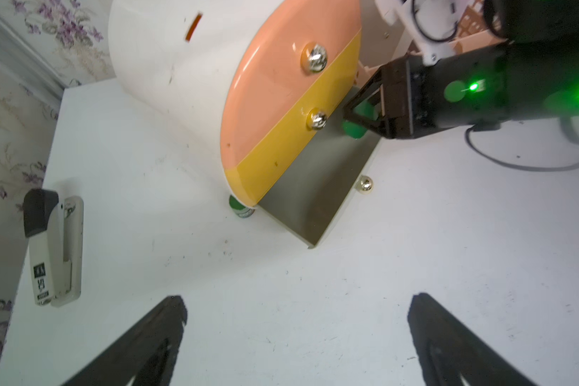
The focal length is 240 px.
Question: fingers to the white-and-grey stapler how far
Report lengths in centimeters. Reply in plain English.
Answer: Around 39.6 centimeters to the white-and-grey stapler.

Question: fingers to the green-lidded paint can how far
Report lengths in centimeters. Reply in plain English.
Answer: Around 22.5 centimeters to the green-lidded paint can.

